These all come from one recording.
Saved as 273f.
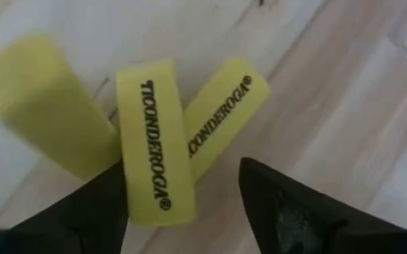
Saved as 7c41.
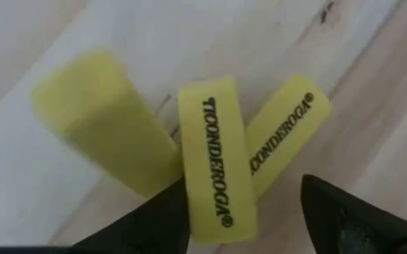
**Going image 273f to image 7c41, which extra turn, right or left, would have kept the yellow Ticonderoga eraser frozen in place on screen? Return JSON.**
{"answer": "right"}

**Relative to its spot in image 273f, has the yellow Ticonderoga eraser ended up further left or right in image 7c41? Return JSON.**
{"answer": "right"}

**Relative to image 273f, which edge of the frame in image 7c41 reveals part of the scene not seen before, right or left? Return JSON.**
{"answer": "left"}

